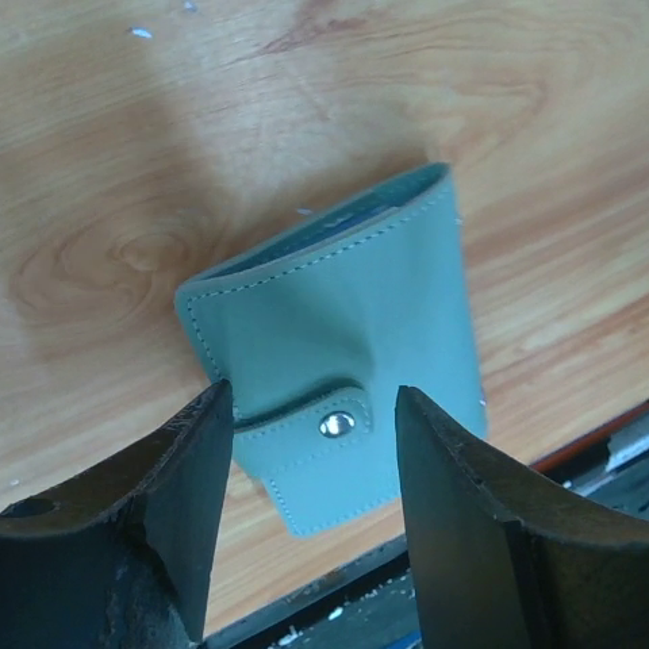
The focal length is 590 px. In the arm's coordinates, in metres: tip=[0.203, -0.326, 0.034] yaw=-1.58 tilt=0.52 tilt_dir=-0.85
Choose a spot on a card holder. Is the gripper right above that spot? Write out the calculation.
Card holder: at (326, 318)
Going straight down, the gripper lands at: (307, 389)
Offset right in the picture ≈ 0.006 m
Offset up in the picture ≈ 0.020 m
Picture right, in the arm's axes = (cos(yaw), sin(yaw)) = (cos(-1.58), sin(-1.58)) = (-0.009, -1.000)
Picture up, in the arm's axes = (-sin(yaw), cos(yaw)) = (1.000, -0.009)
Move = offset right * picture right + offset up * picture up = 0.006 * (-0.009, -1.000) + 0.020 * (1.000, -0.009) = (0.020, -0.006) m
Target = tip + move = (0.203, -0.326) + (0.020, -0.006) = (0.223, -0.332) m
Length of the move = sqrt(0.020^2 + (-0.006)^2) = 0.021 m
Lined up (within 0.02 m)? 0.021 >= 0.02, so no
